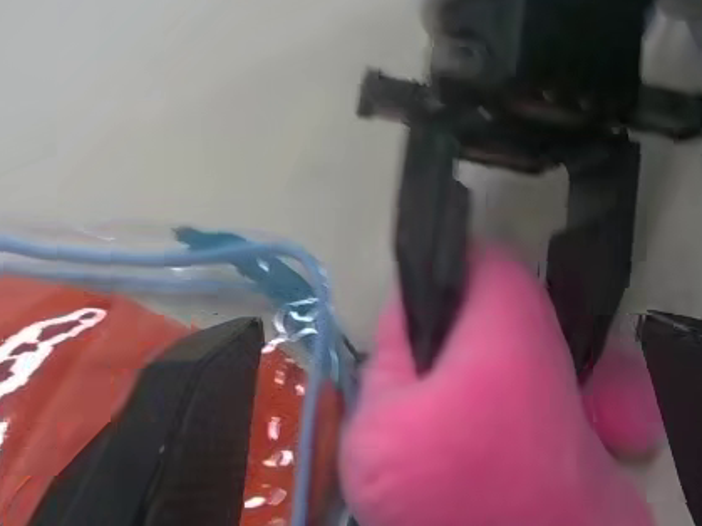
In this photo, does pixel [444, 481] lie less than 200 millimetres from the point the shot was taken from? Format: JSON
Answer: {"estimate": true}
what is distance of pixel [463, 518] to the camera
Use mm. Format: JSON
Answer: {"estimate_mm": 141}
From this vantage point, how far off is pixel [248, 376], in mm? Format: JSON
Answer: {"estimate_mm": 95}
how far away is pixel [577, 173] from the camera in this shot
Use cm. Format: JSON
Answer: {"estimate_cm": 19.1}
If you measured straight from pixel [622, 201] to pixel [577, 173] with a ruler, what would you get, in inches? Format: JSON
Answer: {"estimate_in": 0.7}
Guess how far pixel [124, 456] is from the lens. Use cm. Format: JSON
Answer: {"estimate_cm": 6.4}
